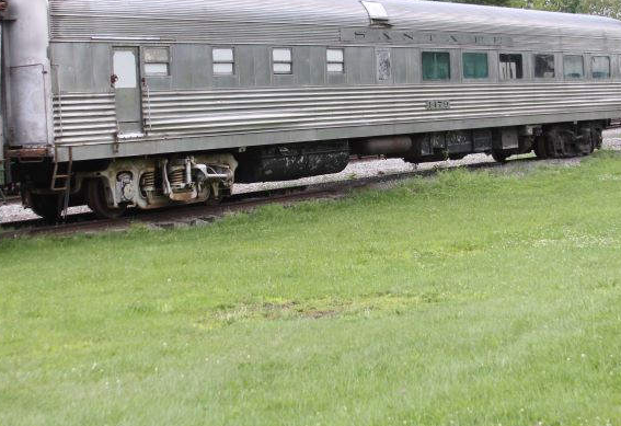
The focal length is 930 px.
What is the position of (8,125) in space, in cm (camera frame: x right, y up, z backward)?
(-459, 133, -1419)

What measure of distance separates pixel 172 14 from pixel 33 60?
2542 mm

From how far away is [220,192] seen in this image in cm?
1660

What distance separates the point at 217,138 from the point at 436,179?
5.65 meters

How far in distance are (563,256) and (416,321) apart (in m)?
3.77

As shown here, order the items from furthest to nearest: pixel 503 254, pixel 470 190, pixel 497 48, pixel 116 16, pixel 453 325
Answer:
pixel 497 48, pixel 470 190, pixel 116 16, pixel 503 254, pixel 453 325

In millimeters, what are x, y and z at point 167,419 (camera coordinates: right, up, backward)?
(-843, -1215, -5547)

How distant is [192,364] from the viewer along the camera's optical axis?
22.9 ft

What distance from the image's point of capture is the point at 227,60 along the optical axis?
52.7 feet

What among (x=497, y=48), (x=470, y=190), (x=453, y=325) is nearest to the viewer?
(x=453, y=325)

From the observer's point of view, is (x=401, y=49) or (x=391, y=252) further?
(x=401, y=49)

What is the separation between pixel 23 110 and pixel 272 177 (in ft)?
16.7

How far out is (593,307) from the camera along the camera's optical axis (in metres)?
8.19

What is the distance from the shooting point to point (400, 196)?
1798 centimetres

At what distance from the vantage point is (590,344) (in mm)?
6857

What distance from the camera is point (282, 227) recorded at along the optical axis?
48.3ft

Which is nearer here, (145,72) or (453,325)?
(453,325)

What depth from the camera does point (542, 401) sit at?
5596 millimetres

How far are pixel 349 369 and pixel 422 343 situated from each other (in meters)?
0.91

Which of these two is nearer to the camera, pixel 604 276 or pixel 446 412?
pixel 446 412

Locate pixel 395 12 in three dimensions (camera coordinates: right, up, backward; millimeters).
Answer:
(1797, 4217, -19478)

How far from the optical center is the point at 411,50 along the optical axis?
1978cm

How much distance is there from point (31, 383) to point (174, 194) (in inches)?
370
